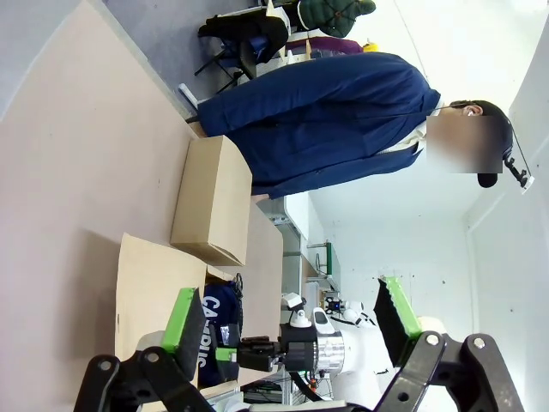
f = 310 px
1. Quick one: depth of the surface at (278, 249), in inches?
approx. 51.7 inches
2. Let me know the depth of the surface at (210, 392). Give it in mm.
approx. 508 millimetres
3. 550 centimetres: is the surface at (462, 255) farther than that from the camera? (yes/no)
no
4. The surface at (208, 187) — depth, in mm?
approx. 598 millimetres
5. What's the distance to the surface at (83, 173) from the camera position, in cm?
approx. 38.3 centimetres
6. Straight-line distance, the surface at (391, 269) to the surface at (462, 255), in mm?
approx. 879 millimetres
